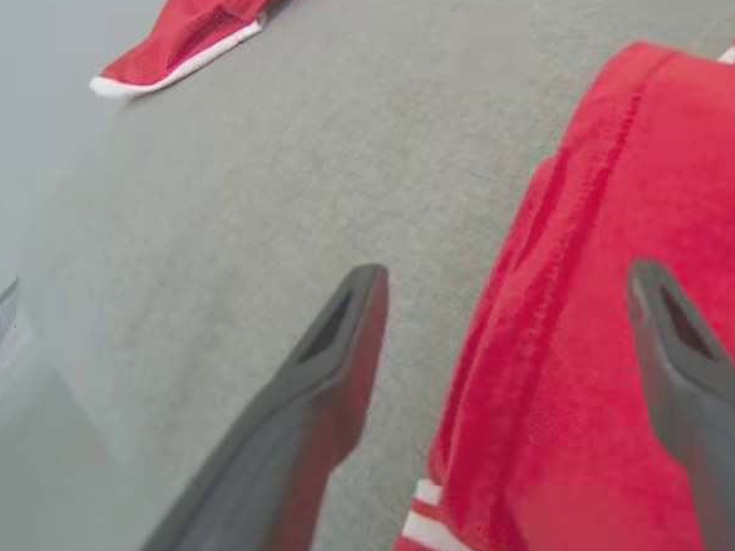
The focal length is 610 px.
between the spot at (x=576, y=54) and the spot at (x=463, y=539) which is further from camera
The spot at (x=576, y=54)
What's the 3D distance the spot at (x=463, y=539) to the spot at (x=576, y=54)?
196 millimetres
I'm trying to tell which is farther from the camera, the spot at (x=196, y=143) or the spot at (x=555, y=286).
The spot at (x=196, y=143)
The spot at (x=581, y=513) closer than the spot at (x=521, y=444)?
Yes
